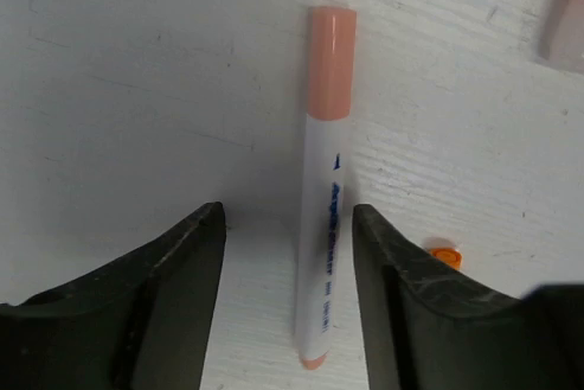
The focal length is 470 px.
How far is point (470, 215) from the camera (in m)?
0.160
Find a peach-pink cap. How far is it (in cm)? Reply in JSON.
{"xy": [332, 25], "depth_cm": 12.9}
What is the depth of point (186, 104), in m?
0.137
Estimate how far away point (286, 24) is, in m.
0.131
